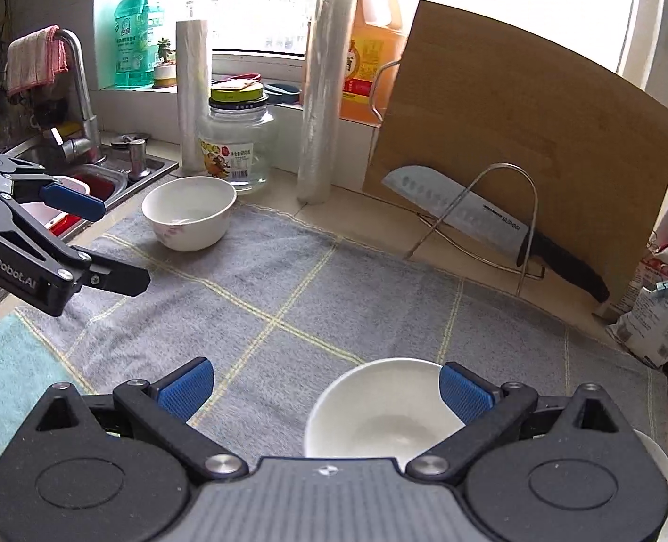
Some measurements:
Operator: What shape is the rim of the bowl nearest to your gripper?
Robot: The rim of the bowl is round.
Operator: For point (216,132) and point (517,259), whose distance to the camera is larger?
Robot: Point (216,132).
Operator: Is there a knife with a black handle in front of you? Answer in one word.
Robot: Yes
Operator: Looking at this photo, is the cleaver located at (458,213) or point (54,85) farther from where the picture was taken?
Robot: Point (54,85).
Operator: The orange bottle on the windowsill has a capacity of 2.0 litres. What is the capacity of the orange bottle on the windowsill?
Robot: The orange bottle has a capacity of 2.0 litres.
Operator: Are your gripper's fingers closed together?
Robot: No, your gripper's fingers are spread apart.
